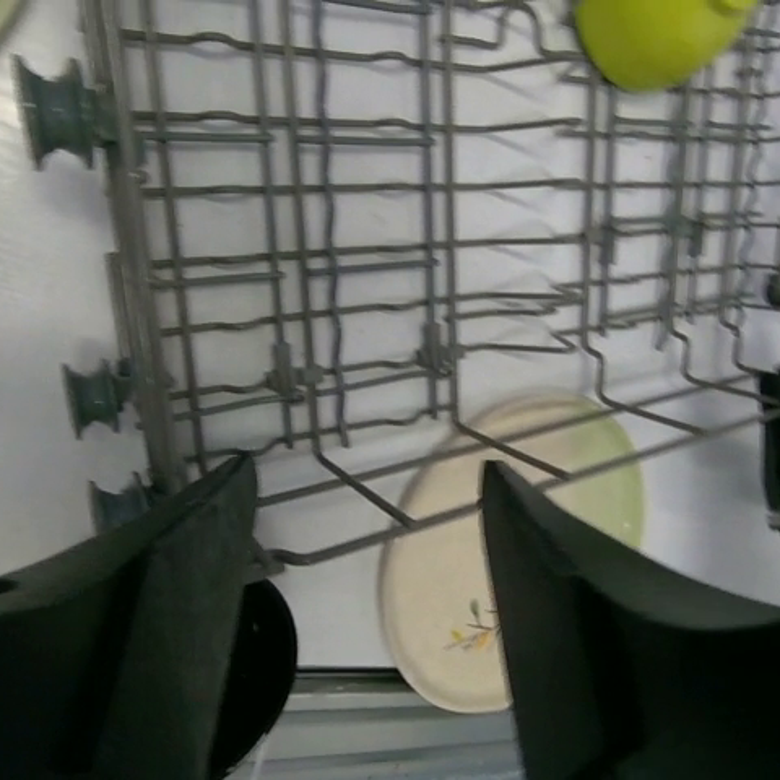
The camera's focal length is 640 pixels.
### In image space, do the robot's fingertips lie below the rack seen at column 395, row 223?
yep

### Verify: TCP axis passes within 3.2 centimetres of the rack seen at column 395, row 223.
nope

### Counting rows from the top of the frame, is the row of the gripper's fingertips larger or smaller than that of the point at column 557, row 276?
larger

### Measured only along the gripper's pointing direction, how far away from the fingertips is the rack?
18.9 centimetres

